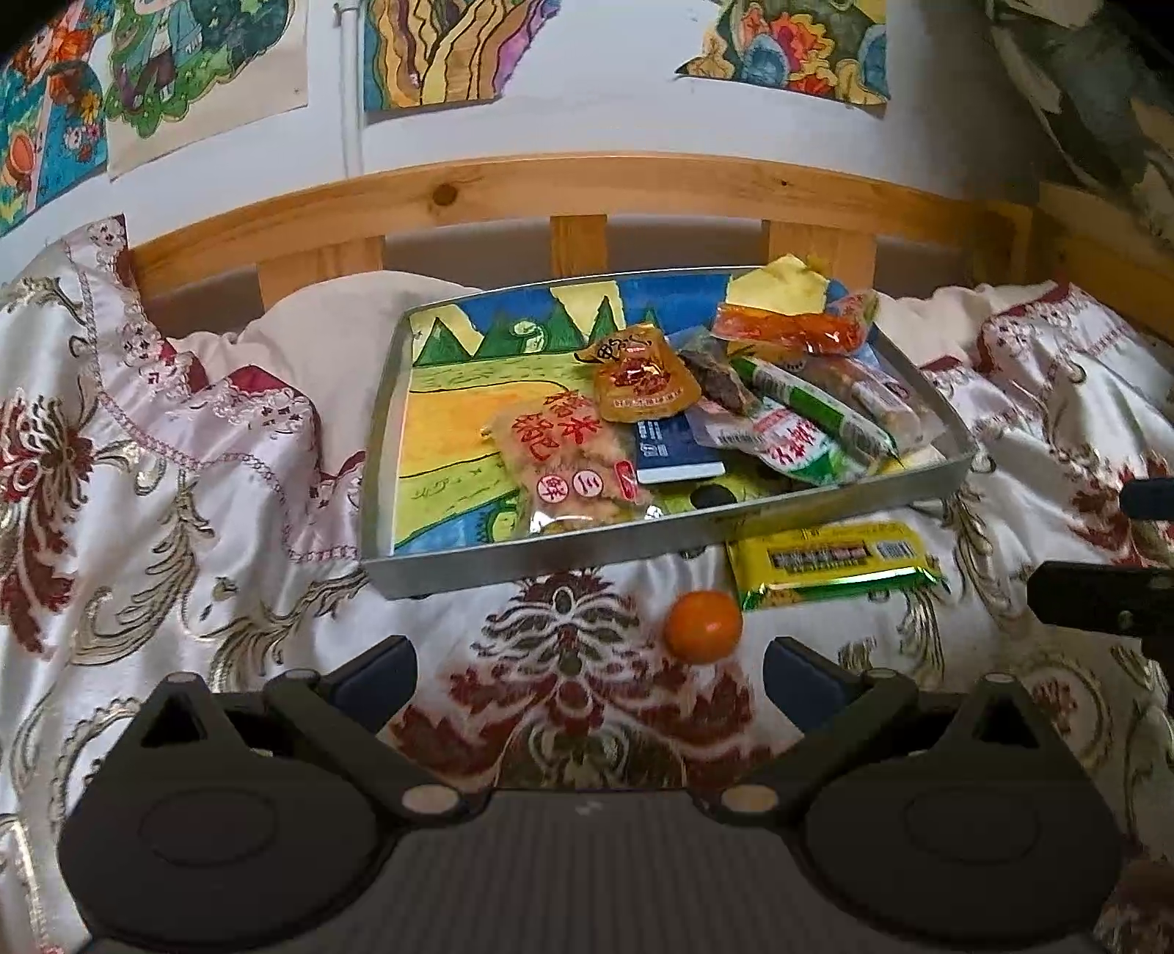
The yellow packet located at (x=789, y=568) and the small orange located at (x=703, y=624) are 2 inches apart.
The z-distance from the camera to the small orange is 9 inches.
